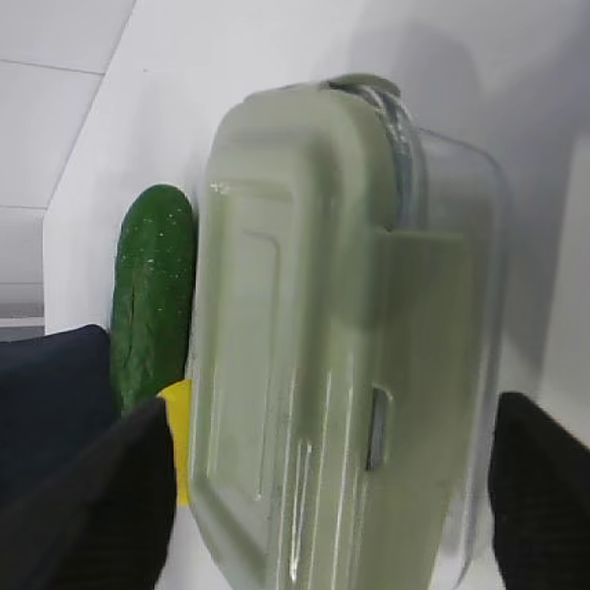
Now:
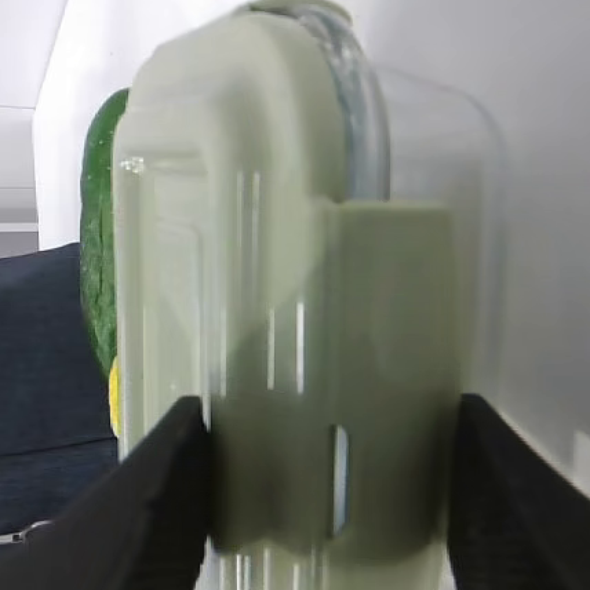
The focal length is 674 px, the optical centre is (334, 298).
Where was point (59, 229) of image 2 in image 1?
[69, 317]
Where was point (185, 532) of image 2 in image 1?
on the gripper
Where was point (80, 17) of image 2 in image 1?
[101, 127]
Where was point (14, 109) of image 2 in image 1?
[26, 209]
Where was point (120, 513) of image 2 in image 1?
on the gripper
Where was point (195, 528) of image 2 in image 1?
on the gripper
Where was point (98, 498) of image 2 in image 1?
on the gripper
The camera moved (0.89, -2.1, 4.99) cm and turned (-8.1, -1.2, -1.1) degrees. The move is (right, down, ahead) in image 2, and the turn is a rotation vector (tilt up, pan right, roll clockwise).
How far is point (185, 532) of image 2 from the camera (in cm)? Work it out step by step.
In image 1: it moves with the camera, so can't triangulate
Depth ~ 9.6 cm
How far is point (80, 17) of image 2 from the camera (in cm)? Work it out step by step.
In image 1: (101, 127)
Lens distortion: small
With the camera's turn undone = (101, 127) rotated by (8.1, 1.2, 1.1) degrees = (110, 18)
Parallax in x = 110 - 80 = 30 px
Pixels from centre = 110 - 334 = -224 px
Depth = (focal length * move right - pixels from centre * move ahead) / parallax = (674 * 0.89 - (-224) * 4.99) / 30 = (599.86 - (-1117.76)) / 30 = 1717.62 / 30 = 57.3 cm
